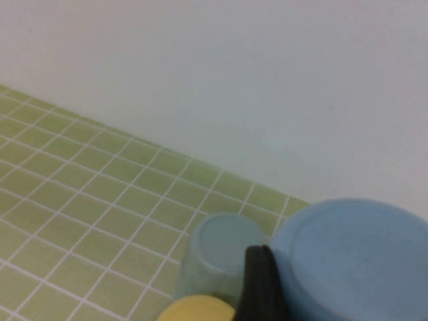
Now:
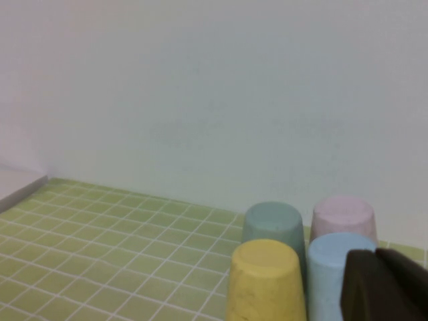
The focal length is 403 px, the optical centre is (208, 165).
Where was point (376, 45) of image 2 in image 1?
[421, 4]
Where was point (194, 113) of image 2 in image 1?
[141, 40]
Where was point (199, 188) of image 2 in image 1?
[142, 134]
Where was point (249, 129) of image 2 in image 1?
[216, 78]
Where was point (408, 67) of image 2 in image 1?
out of view
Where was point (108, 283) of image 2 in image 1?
[10, 276]
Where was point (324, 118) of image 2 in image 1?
[320, 86]
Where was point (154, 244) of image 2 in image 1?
[78, 212]
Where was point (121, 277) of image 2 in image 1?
[28, 267]
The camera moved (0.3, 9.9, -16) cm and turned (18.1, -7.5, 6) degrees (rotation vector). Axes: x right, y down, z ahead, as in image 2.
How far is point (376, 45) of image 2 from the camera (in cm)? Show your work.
In image 1: (421, 4)
Lens distortion: small
With the camera's turn undone = (421, 4) rotated by (-18.1, 7.5, -6) degrees = (461, 109)
Parallax in x = 461 − 376 = 85 px
Pixels from centre = 461 − 208 = 253 px
Depth = (focal length × move right − pixels from centre × move ahead) ÷ parallax = (403 × 0.3 − 253 × (-16)) ÷ 85 = (120.9 − (-4048)) ÷ 85 = 4168.9 ÷ 85 = 49.0 cm
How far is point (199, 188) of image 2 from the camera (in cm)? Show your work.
In image 1: (142, 134)
Lens distortion: small
With the camera's turn undone = (142, 134) rotated by (-18.1, 7.5, -6) degrees = (198, 267)
Parallax in y = 267 − 188 = 79 px
Pixels from centre = 267 − 165 = 102 px
Depth = (focal length × move down − pixels from centre × move ahead) ÷ parallax = (403 × 9.9 − 102 × (-16)) ÷ 79 = (3989.7 − (-1632)) ÷ 79 = 5621.7 ÷ 79 = 71.2 cm
